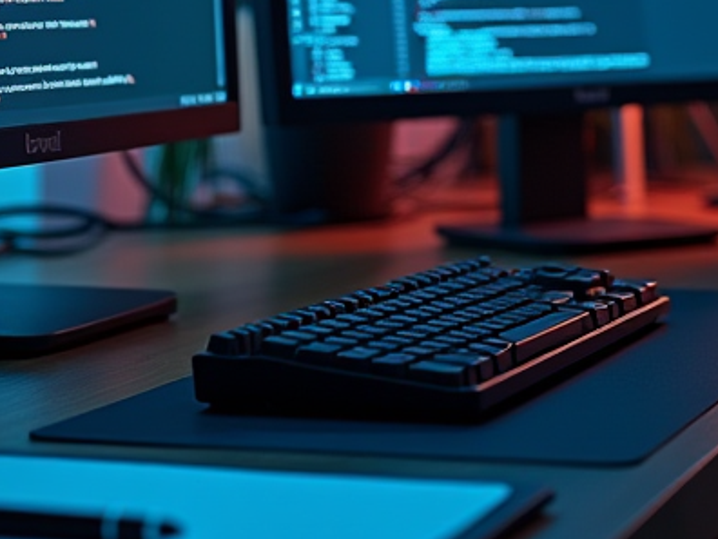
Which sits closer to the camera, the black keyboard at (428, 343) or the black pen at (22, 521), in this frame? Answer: black pen
